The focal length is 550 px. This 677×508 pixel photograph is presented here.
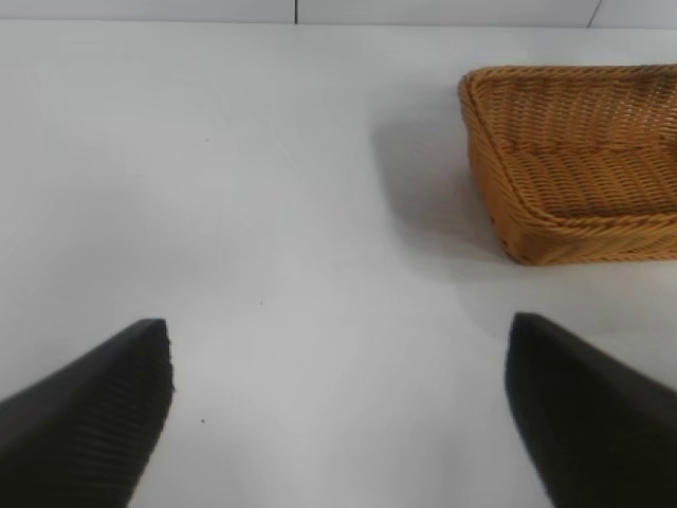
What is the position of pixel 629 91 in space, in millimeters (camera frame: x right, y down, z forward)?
(269, -140, 520)

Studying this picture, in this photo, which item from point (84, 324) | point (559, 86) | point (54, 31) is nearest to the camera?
point (84, 324)

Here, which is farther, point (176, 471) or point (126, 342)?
point (176, 471)

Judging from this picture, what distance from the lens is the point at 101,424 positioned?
9.2cm

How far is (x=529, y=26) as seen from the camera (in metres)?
0.717

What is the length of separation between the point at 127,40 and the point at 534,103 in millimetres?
451

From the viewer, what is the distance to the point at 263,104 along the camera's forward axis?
572 millimetres

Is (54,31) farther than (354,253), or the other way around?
(54,31)

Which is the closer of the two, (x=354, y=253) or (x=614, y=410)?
(x=614, y=410)

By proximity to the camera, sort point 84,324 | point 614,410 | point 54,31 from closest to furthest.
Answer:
point 614,410 < point 84,324 < point 54,31

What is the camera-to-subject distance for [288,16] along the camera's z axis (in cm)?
67.6

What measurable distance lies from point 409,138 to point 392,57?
0.143m

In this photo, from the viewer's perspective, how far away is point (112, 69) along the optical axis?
58.8 cm

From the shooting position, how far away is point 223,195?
0.487m

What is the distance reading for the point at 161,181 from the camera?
1.610 ft

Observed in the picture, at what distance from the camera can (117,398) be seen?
9.7 centimetres

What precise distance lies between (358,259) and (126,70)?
13.53 inches

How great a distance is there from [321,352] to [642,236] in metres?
0.245

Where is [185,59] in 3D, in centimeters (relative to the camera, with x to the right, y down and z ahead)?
(-17.7, -20.0, 61.1)

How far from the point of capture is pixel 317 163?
52.3cm

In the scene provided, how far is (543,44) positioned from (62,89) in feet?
1.839

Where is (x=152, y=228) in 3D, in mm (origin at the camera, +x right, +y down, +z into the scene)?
(-160, -10, 456)

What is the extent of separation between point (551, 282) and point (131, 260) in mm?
338
